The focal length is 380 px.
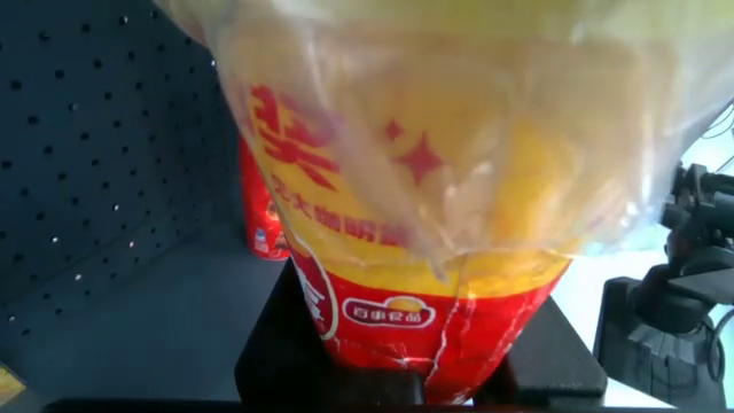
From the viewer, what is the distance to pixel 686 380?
19.57 inches

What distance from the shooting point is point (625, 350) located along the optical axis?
52.3cm

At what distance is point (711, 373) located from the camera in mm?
507

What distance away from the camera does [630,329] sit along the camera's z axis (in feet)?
1.781

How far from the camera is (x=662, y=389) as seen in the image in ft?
1.596

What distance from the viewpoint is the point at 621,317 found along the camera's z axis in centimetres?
55.6

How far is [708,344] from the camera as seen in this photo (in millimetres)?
528

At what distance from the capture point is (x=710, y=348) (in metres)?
0.525

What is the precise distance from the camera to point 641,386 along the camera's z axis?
1.602 feet
